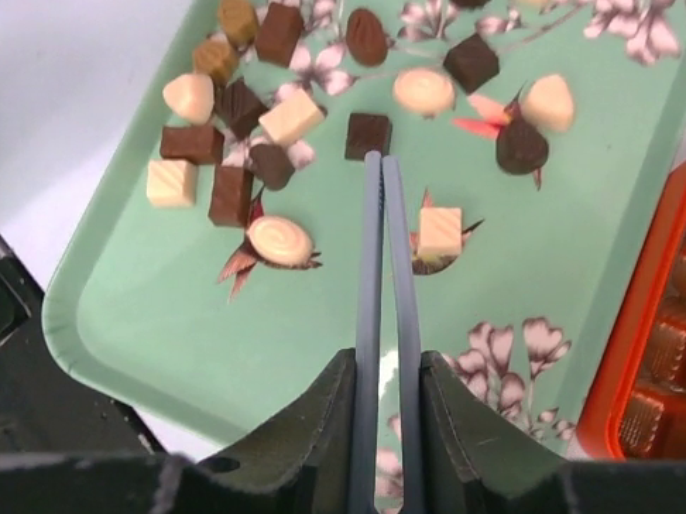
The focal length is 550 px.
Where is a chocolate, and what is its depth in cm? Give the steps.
Location: (473, 64)
Opposite edges: (457, 45), (487, 81)
Span in the image = sqrt((487 - 457)**2 + (81 - 45)**2) = 47 px
Real span ~ 2.8 cm
Depth = focal length * real span / span in the image = 550 * 2.8 / 47 = 32.8 cm
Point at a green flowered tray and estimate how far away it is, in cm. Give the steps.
Location: (143, 325)
Opposite edges: (154, 80), (636, 256)
Span in the image = sqrt((636 - 154)**2 + (256 - 80)**2) = 513 px
Real span ~ 30.6 cm
Depth = focal length * real span / span in the image = 550 * 30.6 / 513 = 32.8 cm
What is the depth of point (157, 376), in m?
0.325
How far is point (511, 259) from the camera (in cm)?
32.6
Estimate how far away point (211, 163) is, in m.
0.338
